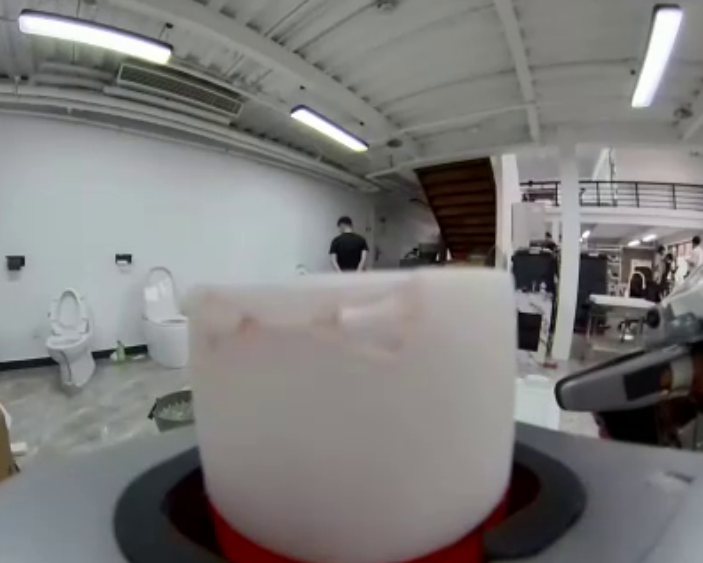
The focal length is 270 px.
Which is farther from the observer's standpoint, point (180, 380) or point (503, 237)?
point (503, 237)

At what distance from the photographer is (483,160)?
12.155ft

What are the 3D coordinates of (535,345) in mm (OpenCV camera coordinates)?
(1996, 693, 2534)

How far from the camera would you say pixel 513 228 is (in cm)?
381.1

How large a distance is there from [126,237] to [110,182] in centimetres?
60.2

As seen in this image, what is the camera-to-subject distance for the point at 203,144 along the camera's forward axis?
2747 millimetres

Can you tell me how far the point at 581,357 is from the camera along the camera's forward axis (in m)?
2.534

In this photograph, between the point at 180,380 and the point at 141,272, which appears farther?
the point at 141,272

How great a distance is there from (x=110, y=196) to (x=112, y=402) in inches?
78.87

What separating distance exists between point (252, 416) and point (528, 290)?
3437 mm

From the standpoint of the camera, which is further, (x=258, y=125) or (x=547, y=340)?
(x=258, y=125)

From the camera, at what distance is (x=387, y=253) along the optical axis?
19.033ft

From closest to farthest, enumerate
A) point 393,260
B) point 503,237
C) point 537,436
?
point 537,436, point 503,237, point 393,260

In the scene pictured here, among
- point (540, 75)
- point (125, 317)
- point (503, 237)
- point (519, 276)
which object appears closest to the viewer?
point (540, 75)

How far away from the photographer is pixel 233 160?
10.382 feet

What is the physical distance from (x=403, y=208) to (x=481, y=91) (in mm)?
3369

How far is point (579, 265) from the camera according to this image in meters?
2.667

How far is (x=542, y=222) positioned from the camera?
11.951 feet

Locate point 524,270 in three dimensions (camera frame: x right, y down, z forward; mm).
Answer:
(2136, -134, 2971)

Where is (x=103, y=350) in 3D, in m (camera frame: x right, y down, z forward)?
(-2.566, 0.717, 2.126)

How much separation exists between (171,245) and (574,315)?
4644 millimetres

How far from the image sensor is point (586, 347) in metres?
2.558

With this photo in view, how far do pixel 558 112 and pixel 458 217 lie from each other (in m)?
2.567
